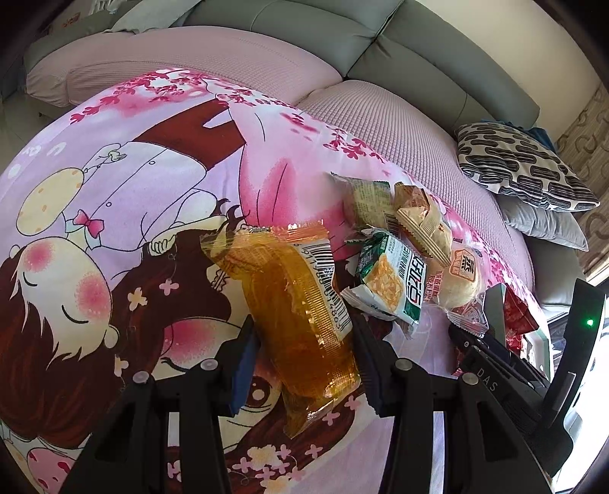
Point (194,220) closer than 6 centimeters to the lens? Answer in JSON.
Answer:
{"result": false}
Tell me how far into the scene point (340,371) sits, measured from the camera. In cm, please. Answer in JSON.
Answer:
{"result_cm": 9.6}
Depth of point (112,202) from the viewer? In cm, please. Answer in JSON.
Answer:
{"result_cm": 10.7}
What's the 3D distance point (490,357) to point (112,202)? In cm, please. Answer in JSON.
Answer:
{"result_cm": 26.8}
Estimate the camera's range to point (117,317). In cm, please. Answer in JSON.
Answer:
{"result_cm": 9.6}
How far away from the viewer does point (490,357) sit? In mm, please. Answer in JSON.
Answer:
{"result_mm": 111}
